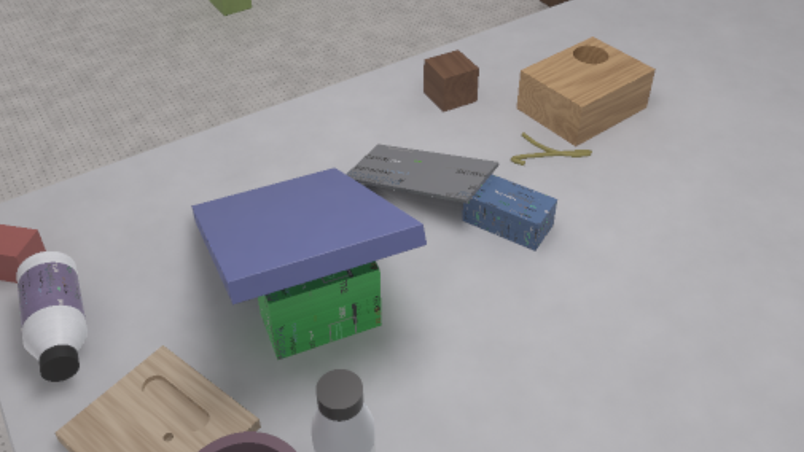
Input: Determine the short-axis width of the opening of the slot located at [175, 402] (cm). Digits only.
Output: 2
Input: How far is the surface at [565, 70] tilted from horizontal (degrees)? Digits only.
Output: 0
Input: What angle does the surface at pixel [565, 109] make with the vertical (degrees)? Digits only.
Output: 1
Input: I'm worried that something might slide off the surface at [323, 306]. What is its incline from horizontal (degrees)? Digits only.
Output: 90
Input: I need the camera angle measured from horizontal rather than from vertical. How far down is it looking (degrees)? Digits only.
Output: 44
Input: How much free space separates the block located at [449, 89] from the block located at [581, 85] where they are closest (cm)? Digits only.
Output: 5
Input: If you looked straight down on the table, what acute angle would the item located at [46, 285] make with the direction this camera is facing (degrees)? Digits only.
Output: 24
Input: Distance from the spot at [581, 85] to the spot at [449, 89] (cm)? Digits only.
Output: 15
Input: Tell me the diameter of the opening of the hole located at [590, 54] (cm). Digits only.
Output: 4
